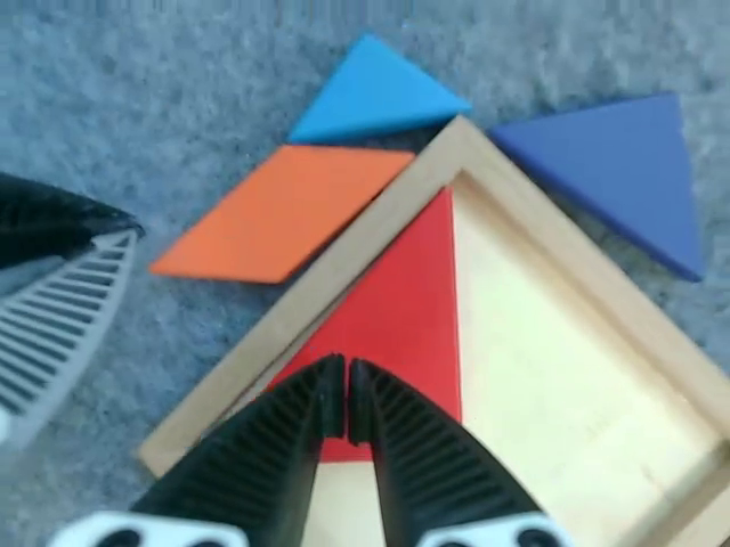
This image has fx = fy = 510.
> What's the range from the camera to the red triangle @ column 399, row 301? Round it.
approximately 13 cm
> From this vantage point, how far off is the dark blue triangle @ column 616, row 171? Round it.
approximately 12 cm
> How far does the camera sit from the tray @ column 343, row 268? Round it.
approximately 13 cm
